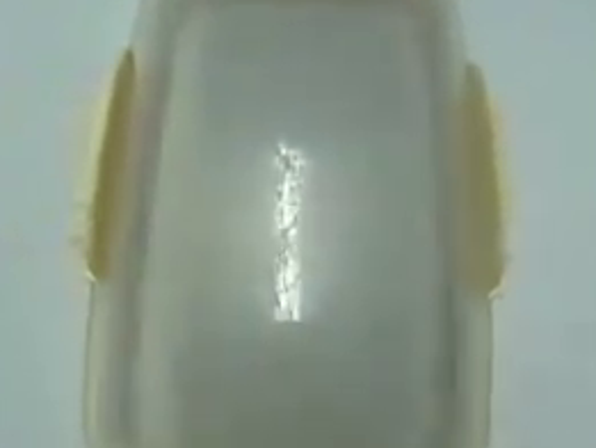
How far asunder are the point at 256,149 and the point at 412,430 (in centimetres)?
8.9

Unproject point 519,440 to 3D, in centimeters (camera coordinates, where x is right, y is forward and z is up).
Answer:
(7.1, 13.0, -6.5)

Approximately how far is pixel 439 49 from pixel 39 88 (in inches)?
5.69

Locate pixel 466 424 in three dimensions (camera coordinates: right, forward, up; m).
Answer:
(0.048, 0.121, -0.054)

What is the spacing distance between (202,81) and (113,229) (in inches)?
2.11

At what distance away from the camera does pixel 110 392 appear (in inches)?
4.79

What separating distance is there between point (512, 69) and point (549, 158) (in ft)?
0.123

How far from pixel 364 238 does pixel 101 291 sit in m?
0.076

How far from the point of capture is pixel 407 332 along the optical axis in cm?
12.6

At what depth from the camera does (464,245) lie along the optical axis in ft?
0.437

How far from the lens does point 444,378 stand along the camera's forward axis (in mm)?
123

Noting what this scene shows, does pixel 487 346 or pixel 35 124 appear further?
pixel 35 124

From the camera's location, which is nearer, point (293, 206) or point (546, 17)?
point (293, 206)

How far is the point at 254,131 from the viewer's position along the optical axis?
0.462 ft

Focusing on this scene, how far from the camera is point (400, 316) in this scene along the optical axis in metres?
0.127

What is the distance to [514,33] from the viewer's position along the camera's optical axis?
0.566 feet

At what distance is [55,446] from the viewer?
0.411 feet

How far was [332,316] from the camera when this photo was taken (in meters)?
0.126

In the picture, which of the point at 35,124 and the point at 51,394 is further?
the point at 35,124

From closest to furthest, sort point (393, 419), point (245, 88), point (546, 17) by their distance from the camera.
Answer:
point (393, 419), point (245, 88), point (546, 17)

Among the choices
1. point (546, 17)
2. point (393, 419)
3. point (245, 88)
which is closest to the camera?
point (393, 419)

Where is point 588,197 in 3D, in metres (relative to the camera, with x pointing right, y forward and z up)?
(0.105, 0.153, 0.012)
